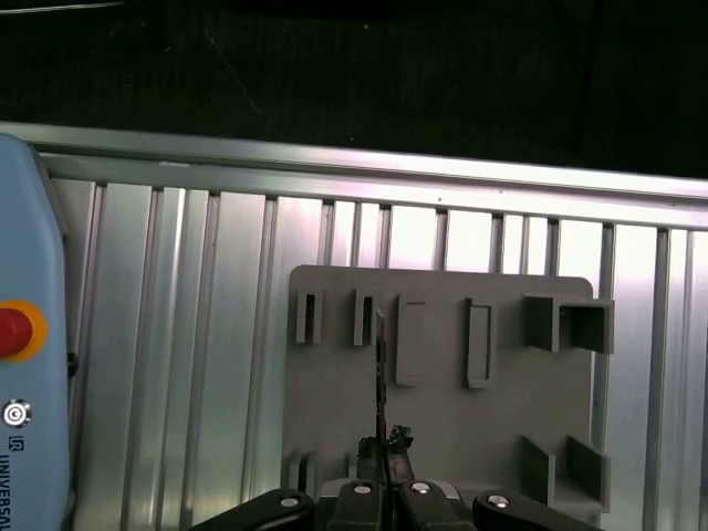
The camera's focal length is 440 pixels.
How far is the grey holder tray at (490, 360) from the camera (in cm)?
29.9
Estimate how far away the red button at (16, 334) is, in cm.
25.0
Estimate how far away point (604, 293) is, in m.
0.305
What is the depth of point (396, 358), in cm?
28.4
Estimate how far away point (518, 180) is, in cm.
30.6
